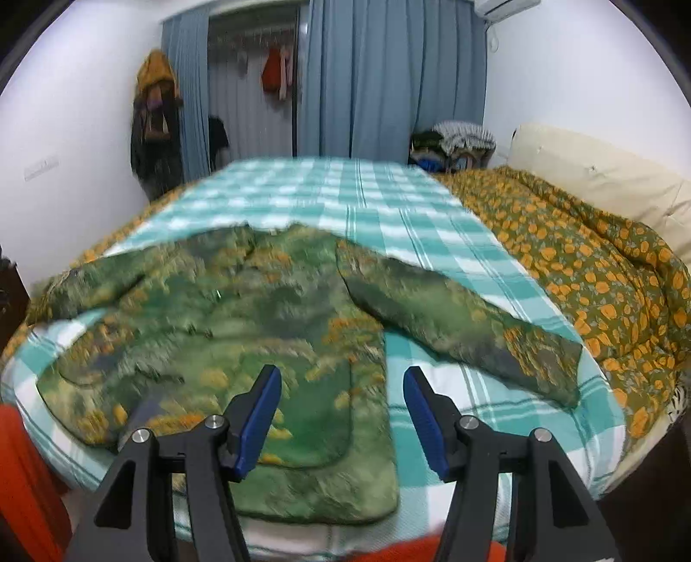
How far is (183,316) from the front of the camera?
1.147ft

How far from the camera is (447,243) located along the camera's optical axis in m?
0.67

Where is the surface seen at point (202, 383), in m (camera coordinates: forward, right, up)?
(0.259, -0.160, -0.096)

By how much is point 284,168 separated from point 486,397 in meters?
1.48

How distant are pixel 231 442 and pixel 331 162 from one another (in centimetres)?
172.4

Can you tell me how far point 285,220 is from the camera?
29.60 inches

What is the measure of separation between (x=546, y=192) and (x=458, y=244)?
0.58 metres

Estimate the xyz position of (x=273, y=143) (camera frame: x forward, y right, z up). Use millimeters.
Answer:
(2723, -848, 1865)

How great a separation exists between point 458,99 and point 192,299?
2769 mm

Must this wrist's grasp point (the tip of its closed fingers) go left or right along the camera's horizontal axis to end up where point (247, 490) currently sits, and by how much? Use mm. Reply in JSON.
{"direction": "left", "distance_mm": 85}

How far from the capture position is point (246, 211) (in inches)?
31.54

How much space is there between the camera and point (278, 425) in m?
0.23

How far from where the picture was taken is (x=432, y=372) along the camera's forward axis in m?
0.33

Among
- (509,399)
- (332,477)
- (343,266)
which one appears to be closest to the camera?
(332,477)

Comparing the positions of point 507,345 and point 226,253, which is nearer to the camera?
point 507,345

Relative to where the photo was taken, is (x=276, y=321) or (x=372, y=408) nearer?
(x=372, y=408)

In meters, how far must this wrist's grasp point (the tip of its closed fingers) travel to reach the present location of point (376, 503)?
0.14

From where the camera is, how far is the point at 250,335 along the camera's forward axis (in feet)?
1.11

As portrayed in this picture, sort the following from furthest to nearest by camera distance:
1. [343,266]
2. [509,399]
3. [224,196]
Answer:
[224,196] > [343,266] > [509,399]

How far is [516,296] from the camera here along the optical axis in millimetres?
472

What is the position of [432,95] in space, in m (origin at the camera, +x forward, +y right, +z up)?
(1.862, 0.840, 1.920)

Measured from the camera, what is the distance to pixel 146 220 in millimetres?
768

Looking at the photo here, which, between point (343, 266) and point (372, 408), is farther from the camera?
point (343, 266)

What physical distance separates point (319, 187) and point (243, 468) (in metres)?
1.11

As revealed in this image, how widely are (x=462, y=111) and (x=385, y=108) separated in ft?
2.59

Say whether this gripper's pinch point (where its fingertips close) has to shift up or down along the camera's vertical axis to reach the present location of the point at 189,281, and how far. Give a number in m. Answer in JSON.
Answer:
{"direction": "up", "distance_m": 0.067}

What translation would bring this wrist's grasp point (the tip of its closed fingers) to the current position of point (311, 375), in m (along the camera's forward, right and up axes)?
(0.153, -0.037, -0.048)
